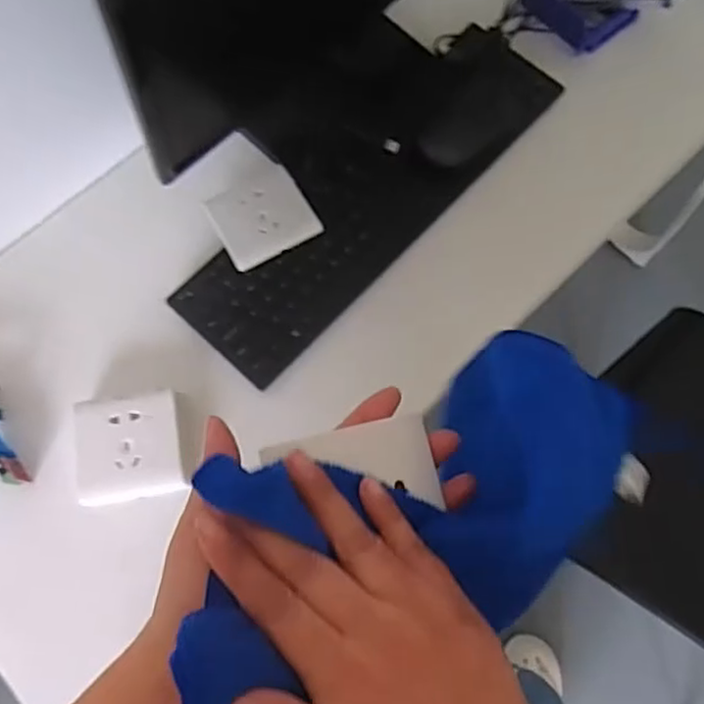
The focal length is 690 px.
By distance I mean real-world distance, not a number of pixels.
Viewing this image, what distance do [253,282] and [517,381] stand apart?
1.125ft

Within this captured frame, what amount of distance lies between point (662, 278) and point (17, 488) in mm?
1280

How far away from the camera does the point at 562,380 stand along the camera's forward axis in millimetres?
349

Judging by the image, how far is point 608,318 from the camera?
4.926 ft

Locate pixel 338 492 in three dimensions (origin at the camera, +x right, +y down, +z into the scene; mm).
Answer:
(-6, 64, 312)

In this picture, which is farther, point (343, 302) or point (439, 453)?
point (343, 302)

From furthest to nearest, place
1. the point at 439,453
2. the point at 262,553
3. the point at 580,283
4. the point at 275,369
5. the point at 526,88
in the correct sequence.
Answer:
1. the point at 580,283
2. the point at 526,88
3. the point at 275,369
4. the point at 439,453
5. the point at 262,553

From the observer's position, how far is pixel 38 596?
58.5cm

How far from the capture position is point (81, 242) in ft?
2.200

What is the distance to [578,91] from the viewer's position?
703mm

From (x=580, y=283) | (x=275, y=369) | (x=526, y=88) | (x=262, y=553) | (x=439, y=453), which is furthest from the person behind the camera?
(x=580, y=283)

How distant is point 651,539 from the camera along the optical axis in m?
0.965

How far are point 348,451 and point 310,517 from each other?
42 millimetres

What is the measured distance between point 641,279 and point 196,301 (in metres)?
1.115

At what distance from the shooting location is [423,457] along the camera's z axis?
0.351 m

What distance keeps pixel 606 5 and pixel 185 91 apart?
0.437 m

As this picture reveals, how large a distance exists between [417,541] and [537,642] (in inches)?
42.51

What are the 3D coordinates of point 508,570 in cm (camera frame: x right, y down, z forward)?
(7.6, 10.6, 33.8)

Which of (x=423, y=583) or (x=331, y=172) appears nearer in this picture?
(x=423, y=583)

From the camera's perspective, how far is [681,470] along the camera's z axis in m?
0.944

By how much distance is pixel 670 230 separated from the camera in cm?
128.4

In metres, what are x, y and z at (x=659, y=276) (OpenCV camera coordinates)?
(0.637, -0.155, 1.434)

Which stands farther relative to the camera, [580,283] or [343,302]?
[580,283]
